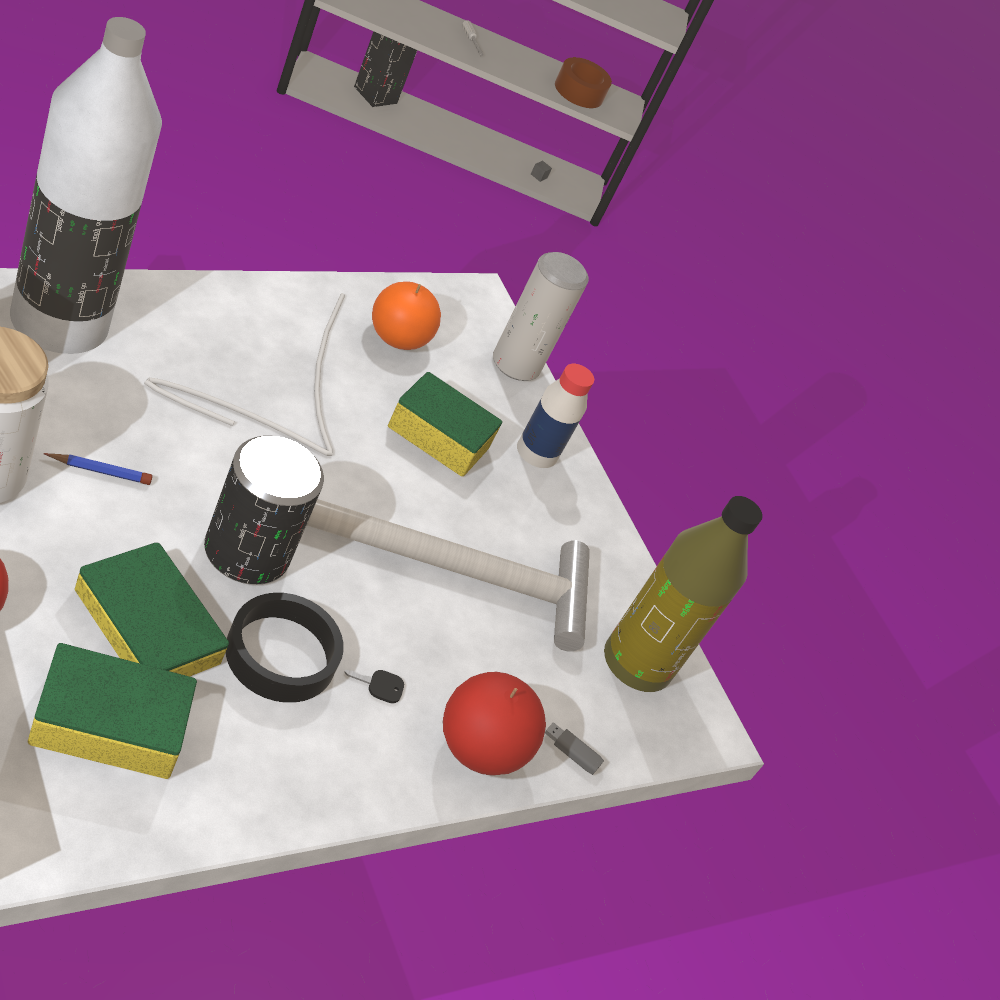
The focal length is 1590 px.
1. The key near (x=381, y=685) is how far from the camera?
Around 4.2 feet.
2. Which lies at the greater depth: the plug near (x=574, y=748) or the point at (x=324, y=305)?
Probably the point at (x=324, y=305).
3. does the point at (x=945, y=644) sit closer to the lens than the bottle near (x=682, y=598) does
nope
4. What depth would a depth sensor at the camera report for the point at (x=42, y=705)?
Roughly 3.7 feet.
